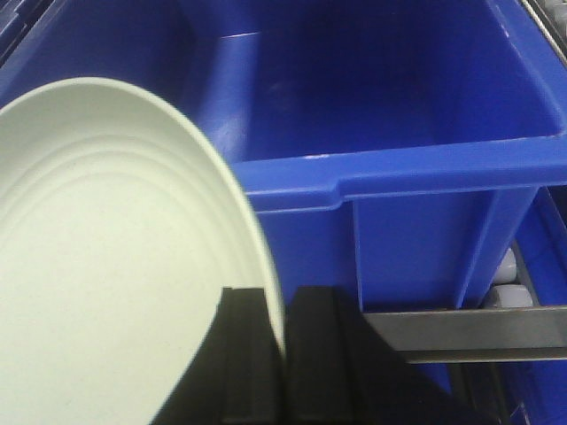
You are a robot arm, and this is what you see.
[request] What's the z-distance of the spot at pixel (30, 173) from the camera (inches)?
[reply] I'd say 7.1 inches.
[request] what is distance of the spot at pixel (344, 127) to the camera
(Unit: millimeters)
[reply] About 486 millimeters from the camera.
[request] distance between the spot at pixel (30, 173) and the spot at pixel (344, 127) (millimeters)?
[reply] About 357 millimeters, straight-line.
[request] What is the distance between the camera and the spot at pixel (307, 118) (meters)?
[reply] About 0.505 meters.
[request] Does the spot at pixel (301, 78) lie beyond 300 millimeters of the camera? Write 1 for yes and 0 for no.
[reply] 1
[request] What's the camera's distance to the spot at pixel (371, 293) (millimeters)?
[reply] Roughly 300 millimeters.
